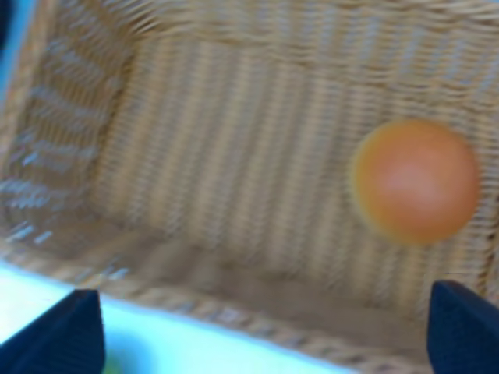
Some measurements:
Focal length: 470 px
### Straight-line distance, gripper fingertips to the tan basket at 181,135? [inches]
Approximately 7.9 inches.

